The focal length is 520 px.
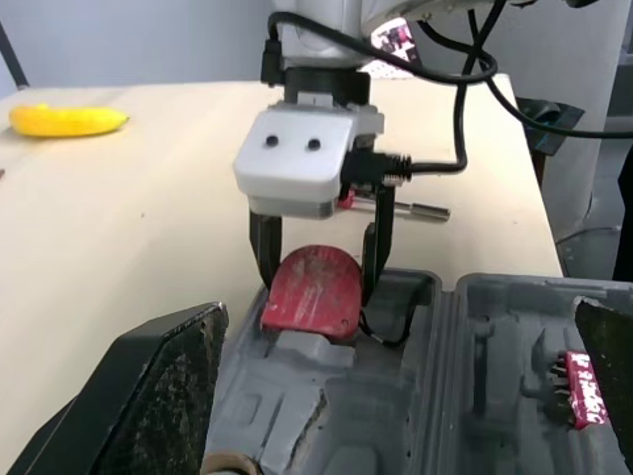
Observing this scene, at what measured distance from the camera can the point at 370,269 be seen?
0.317 metres

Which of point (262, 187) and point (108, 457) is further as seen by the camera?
point (262, 187)

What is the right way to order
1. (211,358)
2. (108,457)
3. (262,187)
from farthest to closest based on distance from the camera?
(262,187) > (211,358) > (108,457)

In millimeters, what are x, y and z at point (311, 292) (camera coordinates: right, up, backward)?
(-3, -34, -318)

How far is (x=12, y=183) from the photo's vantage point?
602mm

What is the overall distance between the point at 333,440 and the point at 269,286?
113mm

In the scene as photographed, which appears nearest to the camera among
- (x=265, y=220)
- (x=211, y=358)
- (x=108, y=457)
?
(x=108, y=457)

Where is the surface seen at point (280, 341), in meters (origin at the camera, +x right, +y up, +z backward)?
(-0.020, -0.061, -0.305)

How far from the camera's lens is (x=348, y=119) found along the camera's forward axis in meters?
0.260

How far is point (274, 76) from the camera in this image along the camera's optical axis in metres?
0.284

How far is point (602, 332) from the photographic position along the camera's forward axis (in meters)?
0.089

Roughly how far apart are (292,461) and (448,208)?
0.262m

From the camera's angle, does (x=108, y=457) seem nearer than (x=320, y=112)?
Yes

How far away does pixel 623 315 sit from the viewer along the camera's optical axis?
81 mm

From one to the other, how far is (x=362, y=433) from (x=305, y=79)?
18.4 centimetres

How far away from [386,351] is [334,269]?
2.45 inches

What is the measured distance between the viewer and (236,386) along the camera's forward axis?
0.951ft

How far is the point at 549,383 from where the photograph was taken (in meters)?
0.259

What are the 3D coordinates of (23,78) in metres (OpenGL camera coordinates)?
(-0.538, 0.292, -1.004)

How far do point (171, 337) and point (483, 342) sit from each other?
0.248 metres

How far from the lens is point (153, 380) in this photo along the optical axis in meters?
0.069

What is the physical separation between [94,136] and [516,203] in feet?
1.747
